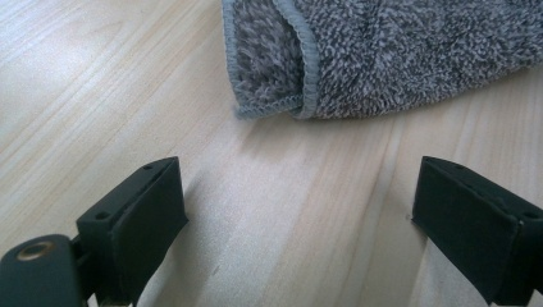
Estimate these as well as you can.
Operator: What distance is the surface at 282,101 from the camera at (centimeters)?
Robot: Approximately 10.5 centimeters.
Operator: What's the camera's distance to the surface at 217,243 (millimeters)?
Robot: Approximately 98 millimeters.
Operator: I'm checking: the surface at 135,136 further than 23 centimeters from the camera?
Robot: No.
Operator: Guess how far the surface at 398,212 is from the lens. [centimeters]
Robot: Approximately 10.5 centimeters.
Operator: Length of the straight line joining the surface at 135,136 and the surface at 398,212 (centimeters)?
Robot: Approximately 11.2 centimeters.
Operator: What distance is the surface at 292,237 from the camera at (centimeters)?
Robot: Approximately 10.0 centimeters.
